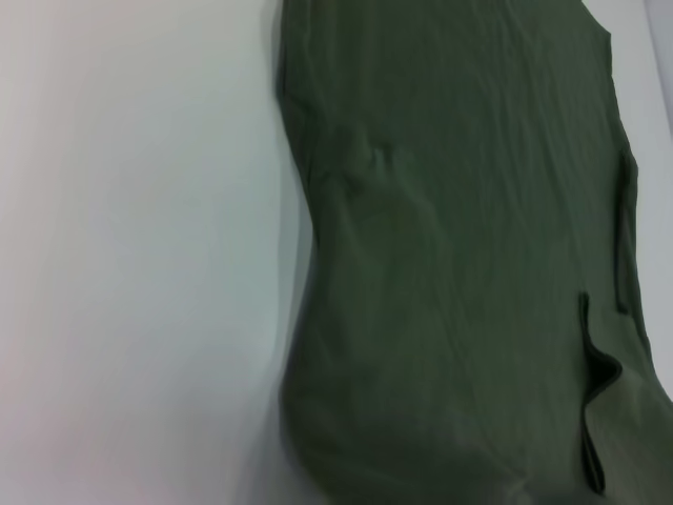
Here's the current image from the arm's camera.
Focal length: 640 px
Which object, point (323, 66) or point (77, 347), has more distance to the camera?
point (323, 66)
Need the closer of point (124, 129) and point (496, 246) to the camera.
point (124, 129)
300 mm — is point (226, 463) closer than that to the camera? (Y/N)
Y
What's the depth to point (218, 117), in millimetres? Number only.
243
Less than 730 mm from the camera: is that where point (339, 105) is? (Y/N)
Y
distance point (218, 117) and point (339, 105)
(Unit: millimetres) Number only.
80
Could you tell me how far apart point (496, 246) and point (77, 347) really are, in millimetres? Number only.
283
